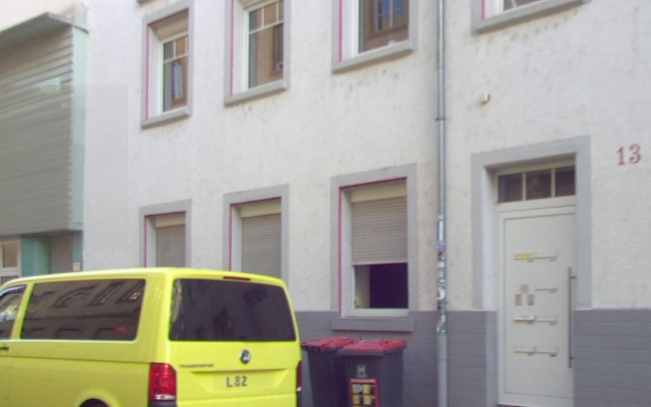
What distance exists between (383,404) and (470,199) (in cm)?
237

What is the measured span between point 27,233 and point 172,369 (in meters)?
9.81

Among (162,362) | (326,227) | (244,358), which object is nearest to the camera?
(162,362)

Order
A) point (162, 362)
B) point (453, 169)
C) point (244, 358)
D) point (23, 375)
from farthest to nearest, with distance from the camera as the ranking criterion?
point (453, 169)
point (23, 375)
point (244, 358)
point (162, 362)

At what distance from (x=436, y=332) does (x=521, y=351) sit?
39.3 inches

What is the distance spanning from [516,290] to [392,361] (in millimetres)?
1538

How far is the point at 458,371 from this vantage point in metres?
8.27

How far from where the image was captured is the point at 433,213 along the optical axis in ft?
28.6

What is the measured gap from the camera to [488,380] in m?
8.01

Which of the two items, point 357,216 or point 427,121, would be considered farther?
point 357,216

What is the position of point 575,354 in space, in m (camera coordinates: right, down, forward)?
(2.53, 1.48, 7.52)

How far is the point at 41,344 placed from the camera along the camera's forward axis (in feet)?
25.0

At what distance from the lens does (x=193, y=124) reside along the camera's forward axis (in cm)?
1207

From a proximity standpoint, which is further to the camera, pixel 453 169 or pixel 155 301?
pixel 453 169

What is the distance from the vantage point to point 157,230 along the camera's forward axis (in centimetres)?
1283

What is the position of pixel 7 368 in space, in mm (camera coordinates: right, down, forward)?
(-3263, 1663, 8024)

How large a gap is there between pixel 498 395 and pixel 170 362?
363 cm

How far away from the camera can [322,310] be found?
9.80m

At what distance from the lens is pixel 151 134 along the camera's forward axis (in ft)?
42.1

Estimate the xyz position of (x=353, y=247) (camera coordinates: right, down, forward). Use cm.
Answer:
(37, 54, 983)

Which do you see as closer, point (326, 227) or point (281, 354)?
point (281, 354)

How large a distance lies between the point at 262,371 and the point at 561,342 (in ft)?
10.1

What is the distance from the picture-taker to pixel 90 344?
702 cm
